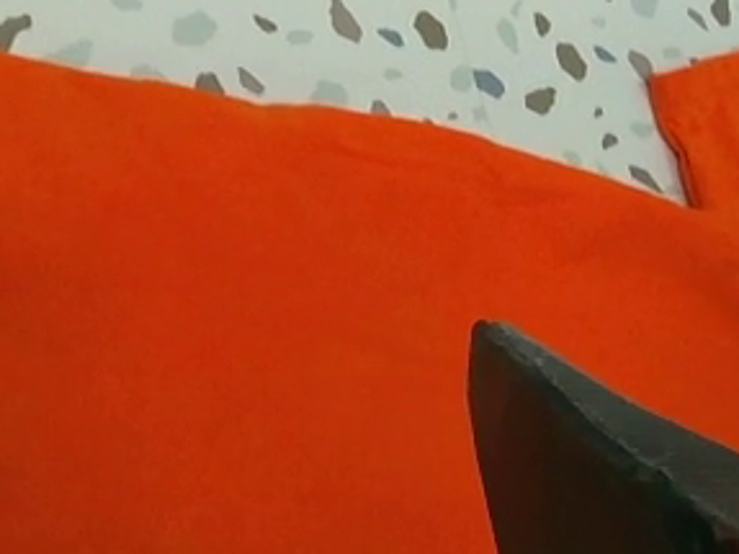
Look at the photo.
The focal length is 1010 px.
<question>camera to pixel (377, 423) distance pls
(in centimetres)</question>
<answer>34.8cm</answer>
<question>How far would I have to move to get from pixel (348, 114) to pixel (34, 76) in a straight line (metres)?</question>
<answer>0.119m</answer>
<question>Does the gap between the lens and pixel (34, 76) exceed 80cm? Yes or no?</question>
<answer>no</answer>
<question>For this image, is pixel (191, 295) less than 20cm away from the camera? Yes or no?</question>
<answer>no</answer>
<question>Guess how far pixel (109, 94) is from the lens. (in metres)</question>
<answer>0.340m</answer>
